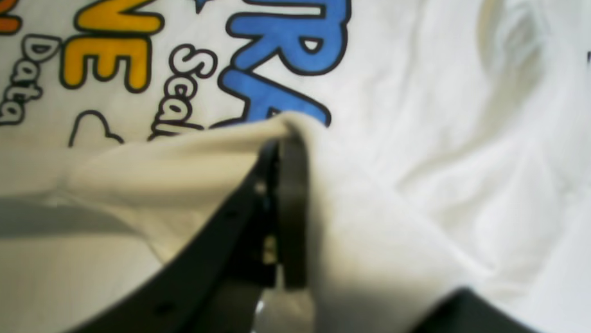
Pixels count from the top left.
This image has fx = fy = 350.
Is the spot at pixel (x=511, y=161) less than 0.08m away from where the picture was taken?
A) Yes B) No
B)

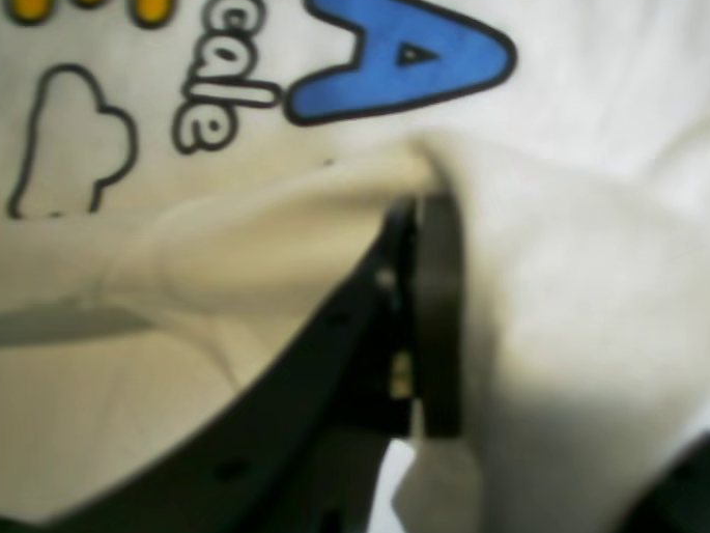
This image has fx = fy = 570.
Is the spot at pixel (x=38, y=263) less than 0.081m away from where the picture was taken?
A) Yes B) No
B)

